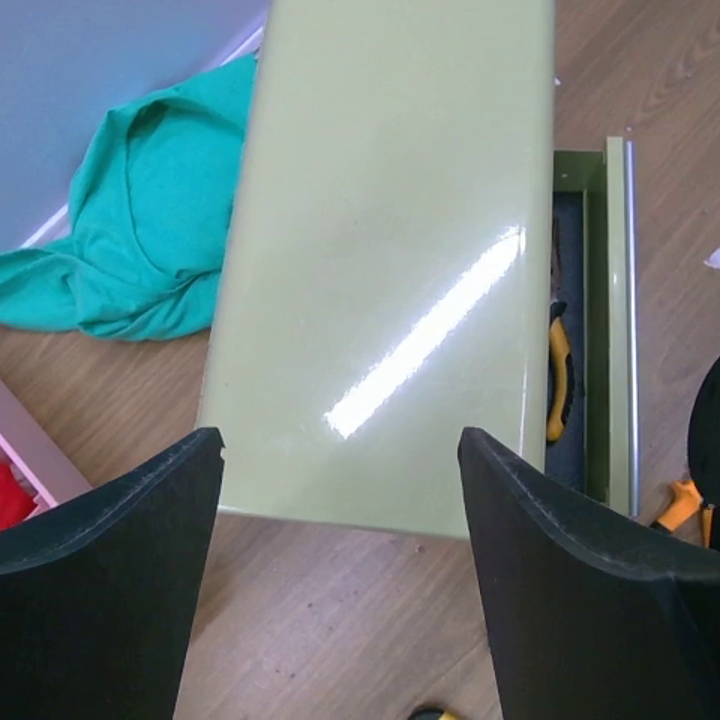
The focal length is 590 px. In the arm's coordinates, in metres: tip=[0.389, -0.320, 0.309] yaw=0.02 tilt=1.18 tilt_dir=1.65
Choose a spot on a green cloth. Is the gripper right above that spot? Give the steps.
Green cloth: pixel (137, 269)
Spot straight below the gripper: (378, 480)
Error right in the image ≈ -0.198 m
Error up in the image ≈ 0.175 m
Image right, in the arm's axes = (cos(yaw), sin(yaw)) = (cos(0.02), sin(0.02)) = (1.000, 0.020)
Image up, in the arm's axes = (-sin(yaw), cos(yaw)) = (-0.020, 1.000)
Move = error right × image right + error up × image up = -0.198 × (1.000, 0.020) + 0.175 × (-0.020, 1.000) = (-0.202, 0.171) m
Target = tip + move = (0.389, -0.320) + (-0.202, 0.171) = (0.187, -0.149) m
Distance to move = √((-0.202)² + 0.171²) = 0.265 m
Lined up (within 0.02 m)? 0.265 ≥ 0.02, so no
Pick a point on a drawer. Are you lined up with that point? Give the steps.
Drawer: pixel (596, 461)
Spot straight below the gripper: (378, 480)
Error right in the image ≈ 0.122 m
Error up in the image ≈ 0.026 m
Image right, in the arm's axes = (cos(yaw), sin(yaw)) = (cos(0.02), sin(0.02)) = (1.000, 0.020)
Image up, in the arm's axes = (-sin(yaw), cos(yaw)) = (-0.020, 1.000)
Move = error right × image right + error up × image up = 0.122 × (1.000, 0.020) + 0.026 × (-0.020, 1.000) = (0.121, 0.028) m
Target = tip + move = (0.389, -0.320) + (0.121, 0.028) = (0.510, -0.292) m
Distance to move = √(0.121² + 0.028²) = 0.124 m
Lined up (within 0.02 m)? 0.124 ≥ 0.02, so no
